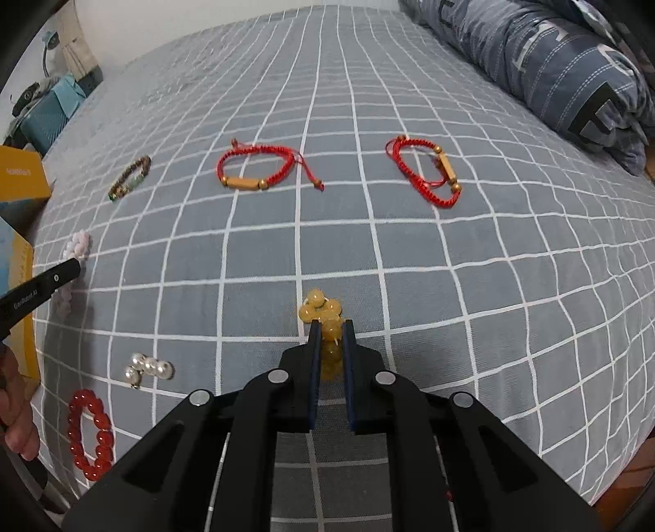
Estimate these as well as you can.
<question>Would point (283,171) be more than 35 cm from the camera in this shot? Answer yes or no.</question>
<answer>no</answer>
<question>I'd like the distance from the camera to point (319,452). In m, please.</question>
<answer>That's 0.106 m.</answer>
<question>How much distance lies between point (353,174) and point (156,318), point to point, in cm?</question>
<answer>Close to 17.9 cm.</answer>
